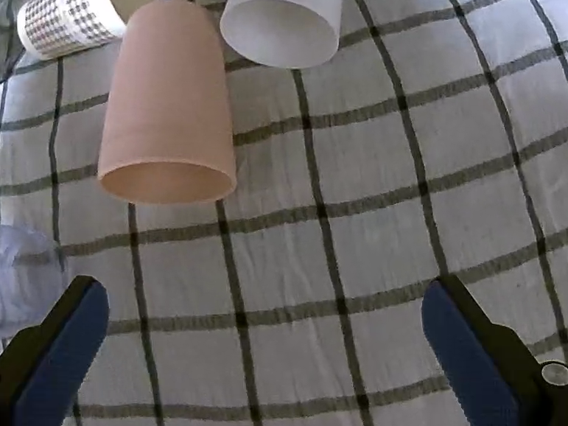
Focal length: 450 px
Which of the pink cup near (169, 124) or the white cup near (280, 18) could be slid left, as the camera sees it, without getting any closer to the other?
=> the pink cup
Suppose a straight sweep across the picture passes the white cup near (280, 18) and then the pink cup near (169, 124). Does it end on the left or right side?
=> left
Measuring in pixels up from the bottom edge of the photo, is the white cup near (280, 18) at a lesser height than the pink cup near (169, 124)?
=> no
